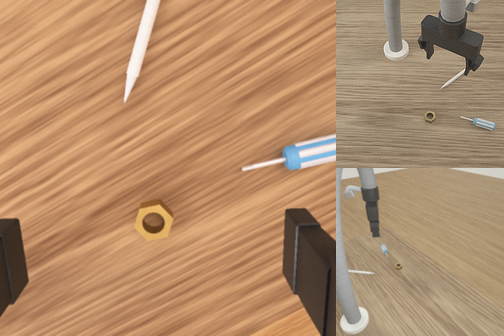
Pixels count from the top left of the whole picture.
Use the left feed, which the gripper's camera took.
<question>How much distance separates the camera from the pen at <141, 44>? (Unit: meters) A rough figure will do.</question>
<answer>0.31</answer>
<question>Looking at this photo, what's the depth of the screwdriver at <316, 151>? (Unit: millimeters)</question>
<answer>321</answer>
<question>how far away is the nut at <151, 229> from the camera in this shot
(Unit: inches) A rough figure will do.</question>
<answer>14</answer>
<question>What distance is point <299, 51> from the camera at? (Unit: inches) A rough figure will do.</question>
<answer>13</answer>
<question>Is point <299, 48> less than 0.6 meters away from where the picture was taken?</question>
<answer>yes</answer>
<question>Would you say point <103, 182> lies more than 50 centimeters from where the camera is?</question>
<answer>no</answer>
